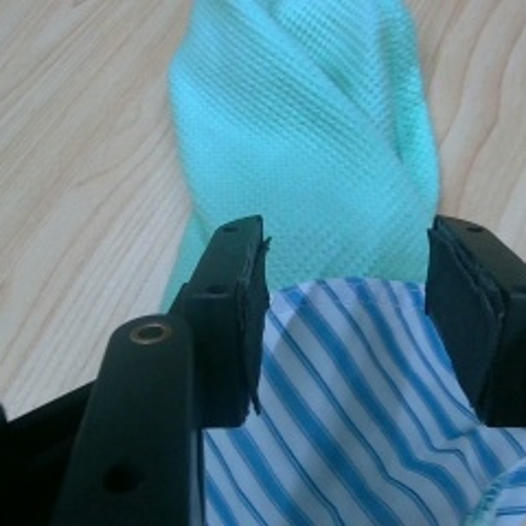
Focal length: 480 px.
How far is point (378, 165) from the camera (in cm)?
14.6
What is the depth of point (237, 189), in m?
0.16
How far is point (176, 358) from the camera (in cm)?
6.9
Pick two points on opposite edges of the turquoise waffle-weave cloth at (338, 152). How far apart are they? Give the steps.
Real size ≈ 9.0 cm
Opposite edges: (180, 152), (435, 152)
Size in the image = 435 − 180 = 255 px
